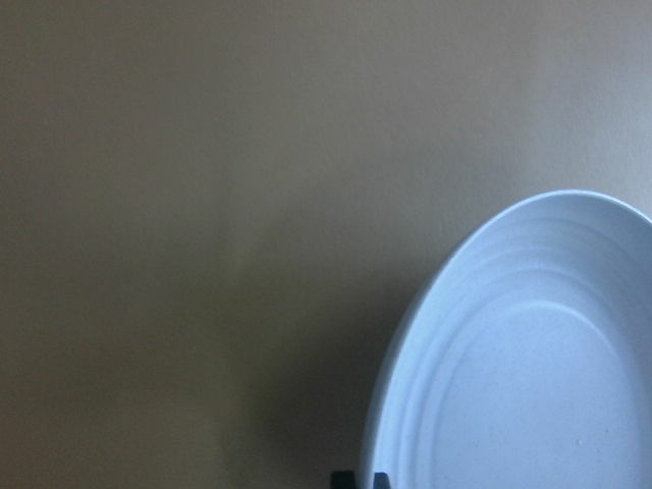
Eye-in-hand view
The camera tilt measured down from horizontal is 69 deg.
